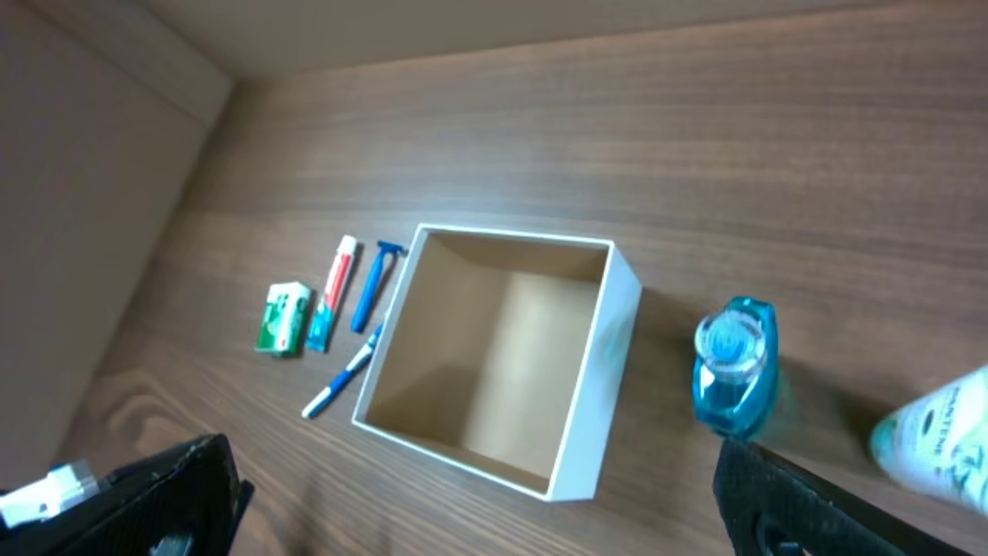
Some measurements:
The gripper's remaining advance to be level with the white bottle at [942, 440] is 98 mm.
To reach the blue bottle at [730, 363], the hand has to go right.
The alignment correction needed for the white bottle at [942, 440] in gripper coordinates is 198 mm right and 85 mm down.
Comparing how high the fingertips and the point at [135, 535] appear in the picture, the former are higher.
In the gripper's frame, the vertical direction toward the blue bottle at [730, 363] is down.
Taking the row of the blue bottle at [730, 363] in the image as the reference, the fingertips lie below it.
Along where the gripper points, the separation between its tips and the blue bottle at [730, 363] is 130 mm.
